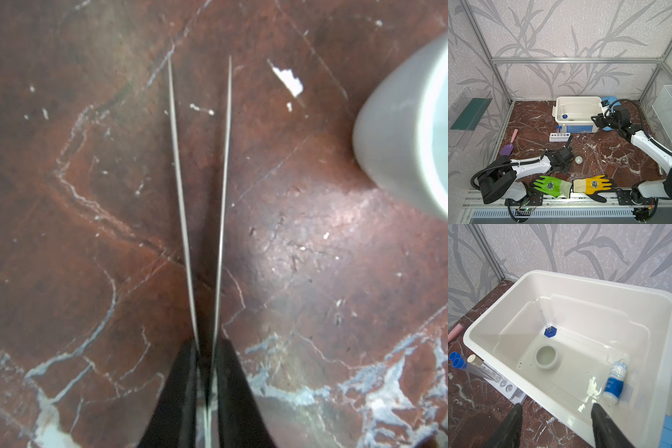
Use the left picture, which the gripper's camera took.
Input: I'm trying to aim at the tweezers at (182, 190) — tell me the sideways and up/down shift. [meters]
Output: It needs 0.007 m left and 0.049 m up.
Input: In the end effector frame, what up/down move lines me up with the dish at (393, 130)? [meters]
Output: Just 0.072 m up.
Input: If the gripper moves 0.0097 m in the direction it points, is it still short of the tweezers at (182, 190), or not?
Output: Yes
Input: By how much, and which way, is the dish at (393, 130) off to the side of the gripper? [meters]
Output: Should be 0.044 m right.
